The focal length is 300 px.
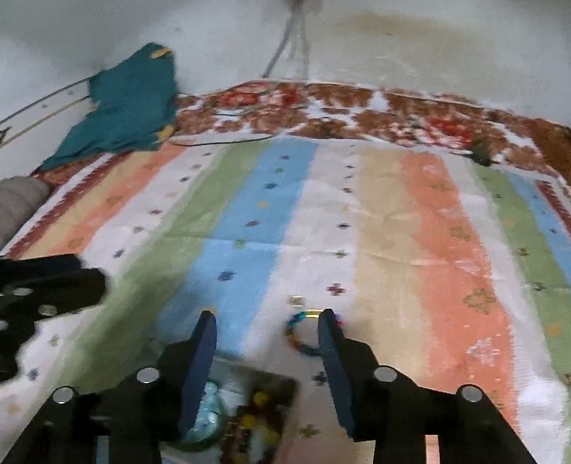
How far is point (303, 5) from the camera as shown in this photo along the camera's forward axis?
0.764 metres

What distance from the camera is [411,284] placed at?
346 mm

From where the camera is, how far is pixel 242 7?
2.650ft

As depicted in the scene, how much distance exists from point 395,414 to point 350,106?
0.927 meters

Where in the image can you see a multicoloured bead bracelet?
[304,336]

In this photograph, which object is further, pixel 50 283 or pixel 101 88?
pixel 101 88

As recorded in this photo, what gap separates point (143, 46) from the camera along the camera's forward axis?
950 millimetres

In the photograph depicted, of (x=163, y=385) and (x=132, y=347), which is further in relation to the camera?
(x=132, y=347)

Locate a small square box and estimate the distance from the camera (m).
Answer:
[267,376], 0.212 m

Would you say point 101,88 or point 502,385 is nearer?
point 502,385

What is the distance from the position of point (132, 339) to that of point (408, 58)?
1.042m

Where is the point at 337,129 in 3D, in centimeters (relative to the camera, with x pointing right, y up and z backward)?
(14.4, 28.2, -76.8)

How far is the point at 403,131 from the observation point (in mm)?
744

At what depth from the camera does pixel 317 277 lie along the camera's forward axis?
0.367 meters

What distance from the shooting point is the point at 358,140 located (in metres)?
0.721

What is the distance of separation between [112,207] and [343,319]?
493 mm

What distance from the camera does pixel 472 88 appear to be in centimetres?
77.9

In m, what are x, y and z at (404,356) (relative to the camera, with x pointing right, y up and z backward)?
(0.127, -0.128, -0.272)

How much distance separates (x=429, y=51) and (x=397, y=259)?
803 mm
